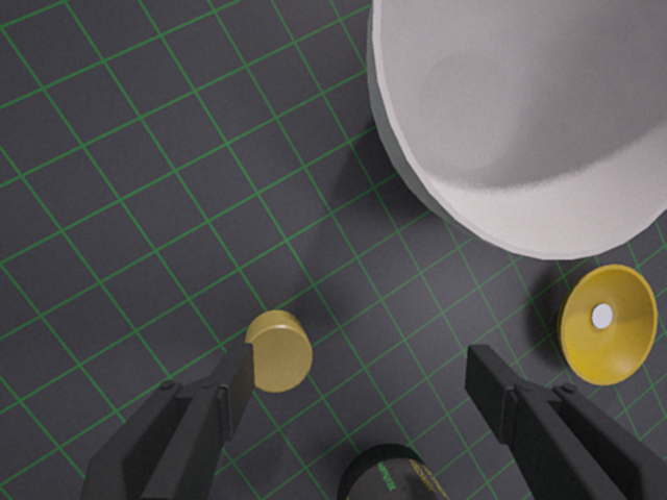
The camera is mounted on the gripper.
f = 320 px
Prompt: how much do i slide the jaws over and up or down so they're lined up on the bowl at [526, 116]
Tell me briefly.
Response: About 118 millimeters to the right and 132 millimeters up.

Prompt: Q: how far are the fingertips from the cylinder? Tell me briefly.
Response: About 41 millimeters straight-line.

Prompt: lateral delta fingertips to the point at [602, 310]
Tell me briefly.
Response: Maybe 189 millimeters to the right.

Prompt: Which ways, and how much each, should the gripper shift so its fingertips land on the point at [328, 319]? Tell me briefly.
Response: Travel 16 millimeters to the left, 3 millimeters up and 50 millimeters forward.

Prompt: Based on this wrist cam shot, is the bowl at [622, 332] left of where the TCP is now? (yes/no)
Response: No

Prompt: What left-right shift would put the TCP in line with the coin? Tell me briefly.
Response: Something like 187 millimeters to the right.

